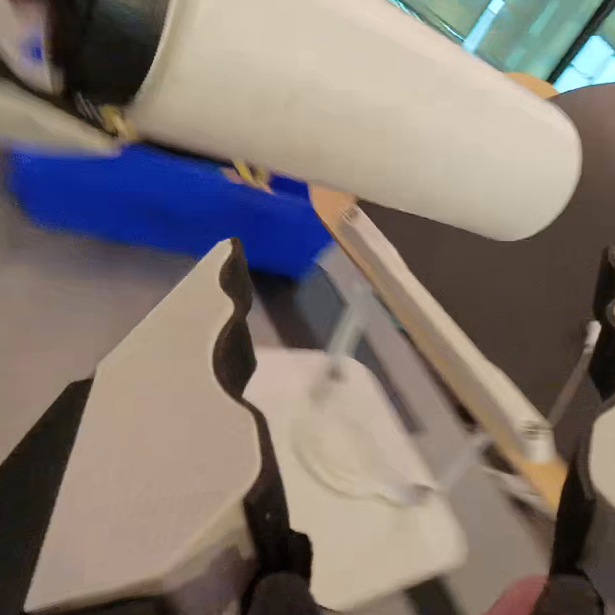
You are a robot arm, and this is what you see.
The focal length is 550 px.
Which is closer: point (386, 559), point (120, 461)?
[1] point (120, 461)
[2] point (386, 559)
1
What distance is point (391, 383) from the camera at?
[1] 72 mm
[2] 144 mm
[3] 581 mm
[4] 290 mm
3
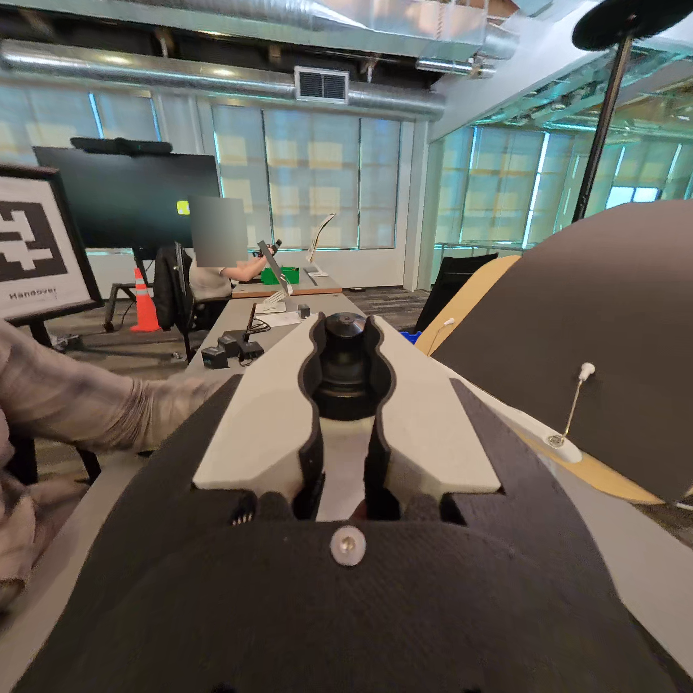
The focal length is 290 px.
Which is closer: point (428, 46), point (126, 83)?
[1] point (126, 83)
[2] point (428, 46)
2
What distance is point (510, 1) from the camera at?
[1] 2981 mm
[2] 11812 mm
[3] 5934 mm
1
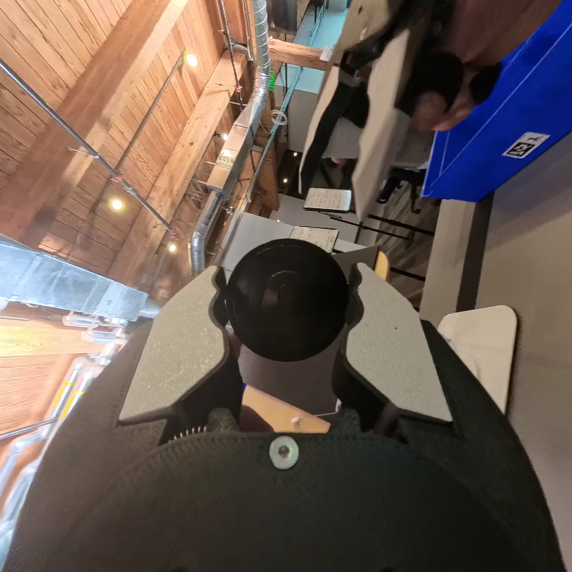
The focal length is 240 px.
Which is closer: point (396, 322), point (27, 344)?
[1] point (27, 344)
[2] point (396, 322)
2
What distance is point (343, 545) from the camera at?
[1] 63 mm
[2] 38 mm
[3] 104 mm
2
